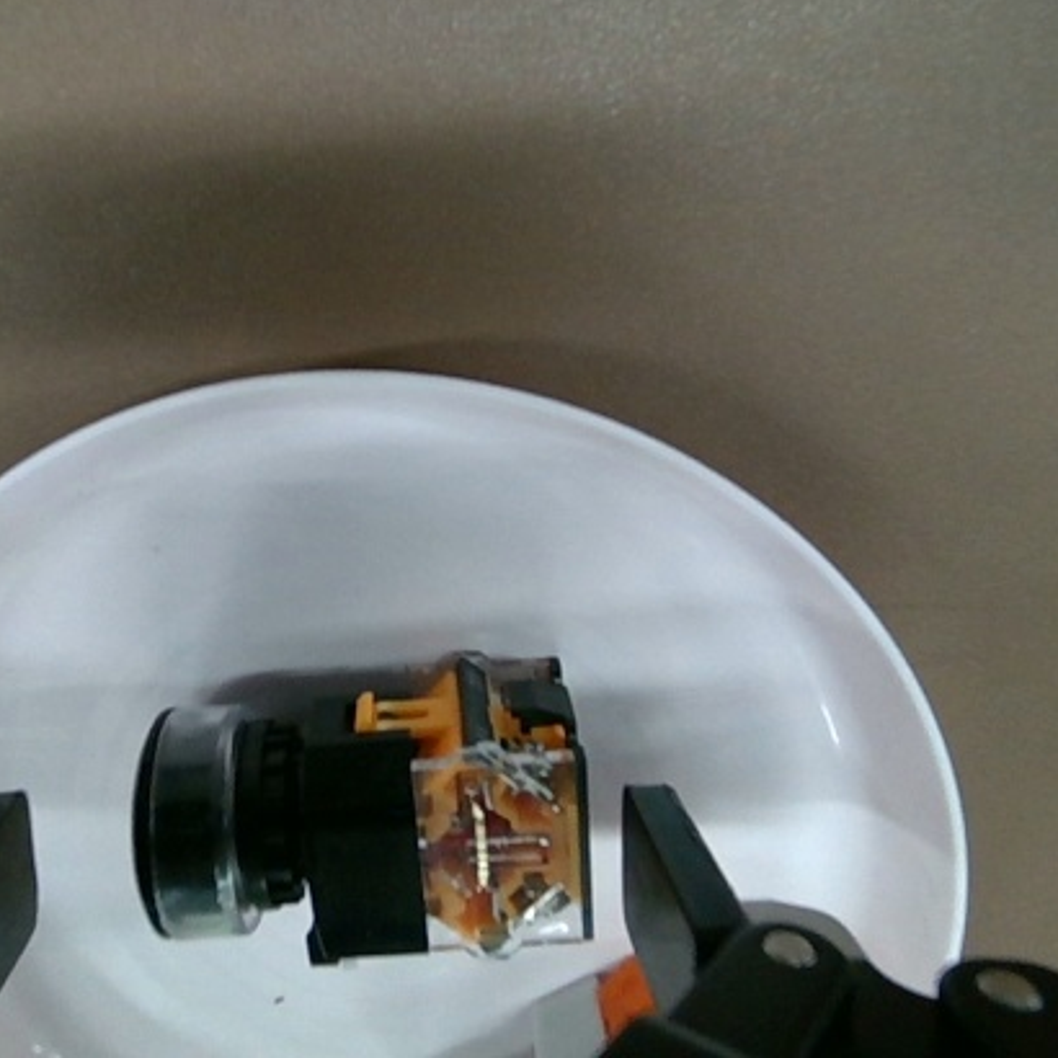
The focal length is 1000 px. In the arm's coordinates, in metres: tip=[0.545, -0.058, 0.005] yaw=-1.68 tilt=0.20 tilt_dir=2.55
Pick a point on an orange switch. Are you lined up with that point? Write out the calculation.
Orange switch: at (365, 827)
Where the gripper would land: (327, 806)
Gap right in the image ≈ 0.008 m
Gap up in the image ≈ 0.010 m, ignoring height (the point only appears below the landing spot because of the viewpoint)
Image right, in the arm's axes = (cos(yaw), sin(yaw)) = (cos(-1.68), sin(-1.68)) = (-0.109, -0.994)
Image up, in the arm's axes = (-sin(yaw), cos(yaw)) = (0.994, -0.109)
Move = gap right · image right + gap up · image up = 0.008 · (-0.109, -0.994) + 0.010 · (0.994, -0.109) = (0.009, -0.009) m
Target = tip + move = (0.545, -0.058) + (0.009, -0.009) = (0.554, -0.067) m
Distance to move = √(0.009² + (-0.009)²) = 0.013 m
Lined up (within 0.02 m)? 0.013 < 0.02, so yes
